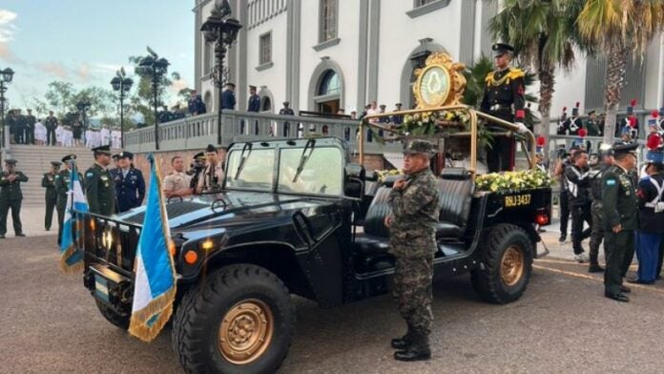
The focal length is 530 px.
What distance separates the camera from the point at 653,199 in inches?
249

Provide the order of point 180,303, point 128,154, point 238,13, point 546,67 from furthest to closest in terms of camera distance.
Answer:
point 238,13, point 546,67, point 128,154, point 180,303

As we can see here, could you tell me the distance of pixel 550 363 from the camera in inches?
157

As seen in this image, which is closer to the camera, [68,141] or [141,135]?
[141,135]

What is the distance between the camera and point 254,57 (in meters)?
28.1

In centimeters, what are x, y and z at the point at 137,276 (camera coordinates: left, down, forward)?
(119, 55, 325)

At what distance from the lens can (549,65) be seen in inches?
490

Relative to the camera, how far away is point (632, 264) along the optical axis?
7.80 metres

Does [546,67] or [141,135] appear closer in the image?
[546,67]

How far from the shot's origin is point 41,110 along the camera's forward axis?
54562 mm

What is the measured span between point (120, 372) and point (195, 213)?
125cm

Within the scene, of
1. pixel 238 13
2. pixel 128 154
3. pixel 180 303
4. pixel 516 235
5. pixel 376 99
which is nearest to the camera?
pixel 180 303

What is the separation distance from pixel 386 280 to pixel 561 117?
42.3 ft

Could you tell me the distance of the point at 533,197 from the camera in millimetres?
5953

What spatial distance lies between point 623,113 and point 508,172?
10413 millimetres

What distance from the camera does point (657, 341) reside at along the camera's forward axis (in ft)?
14.7

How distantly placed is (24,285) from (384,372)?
4900mm

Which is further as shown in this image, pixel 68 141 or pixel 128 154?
pixel 68 141

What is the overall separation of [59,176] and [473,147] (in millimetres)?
8462

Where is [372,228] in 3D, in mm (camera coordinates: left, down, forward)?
(-421, 430, 5484)

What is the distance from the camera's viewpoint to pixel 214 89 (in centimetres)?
3109

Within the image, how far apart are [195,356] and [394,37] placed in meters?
17.4

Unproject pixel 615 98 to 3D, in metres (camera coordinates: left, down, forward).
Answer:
(-6.25, -1.94, 11.65)
